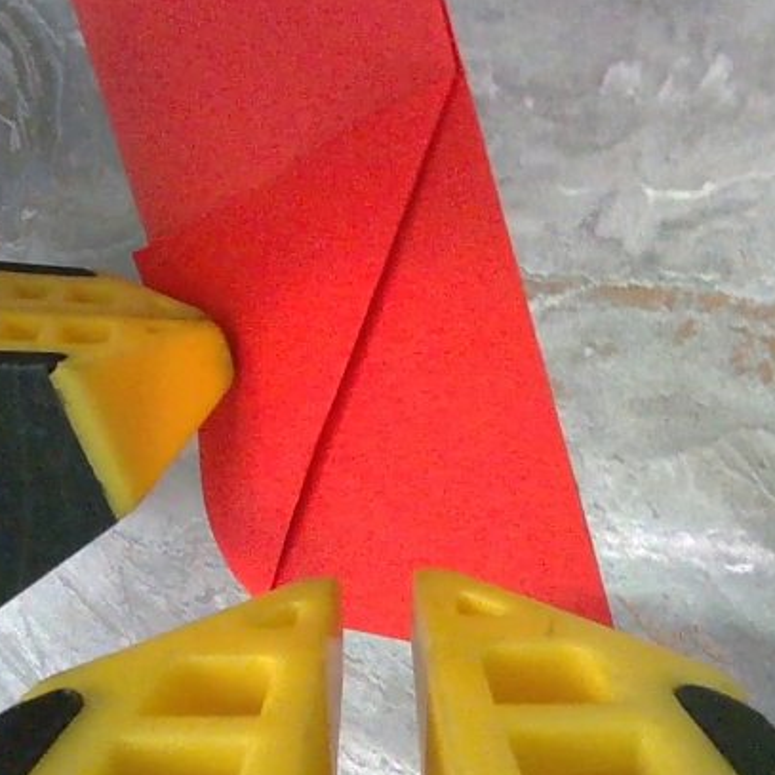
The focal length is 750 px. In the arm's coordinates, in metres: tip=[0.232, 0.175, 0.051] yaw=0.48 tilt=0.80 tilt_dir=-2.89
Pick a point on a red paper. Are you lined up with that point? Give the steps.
Red paper: at (263, 18)
Spot straight below the gripper: (544, 499)
Offset right in the picture ≈ -0.059 m
Offset up in the picture ≈ 0.078 m
Picture right, in the arm's axes = (cos(yaw), sin(yaw)) = (cos(0.48), sin(0.48)) = (0.887, 0.462)
Picture up, in the arm's axes = (-sin(yaw), cos(yaw)) = (-0.462, 0.887)
Move = offset right * picture right + offset up * picture up = -0.059 * (0.887, 0.462) + 0.078 * (-0.462, 0.887) = (-0.088, 0.042) m
New position = tip + move = (0.232, 0.175) + (-0.088, 0.042) = (0.144, 0.217) m
Distance to move = sqrt((-0.088)^2 + 0.042^2) = 0.098 m
Lined up (within 0.02 m)? 0.098 >= 0.02, so no
